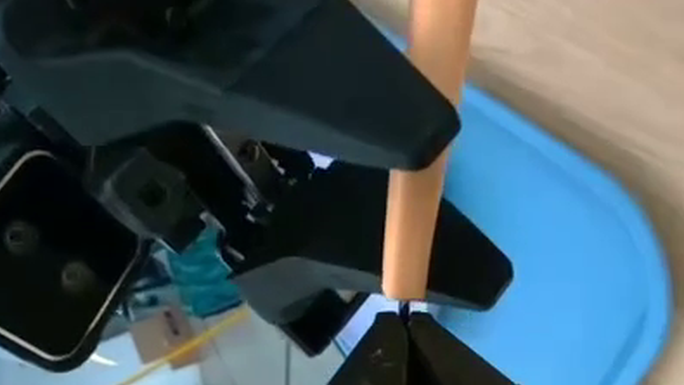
The spot at [115, 40] — depth in meters? Use a full sentence.
In this image, the depth of the spot at [115, 40] is roughly 0.111 m.

Give the range difference of the spot at [224, 280] relative to the spot at [253, 179]. Measure in meters. Use a full sentence.
Seen from the camera, the spot at [224, 280] lies further off than the spot at [253, 179] by about 0.421 m.

Can you tell if the spot at [568, 255] is more than 0.1 m away from the camera? Write 1 for yes and 0 for no.
1

Given the spot at [257, 125] and the spot at [577, 63], return the one closer to the camera. Use a full sentence.
Looking at the spot at [257, 125] and the spot at [577, 63], what sits nearer the lens is the spot at [257, 125].

From where this photo was taken, how far away is the spot at [54, 309] in meters? Use a full sentence.
The spot at [54, 309] appears at a camera distance of 0.147 m.

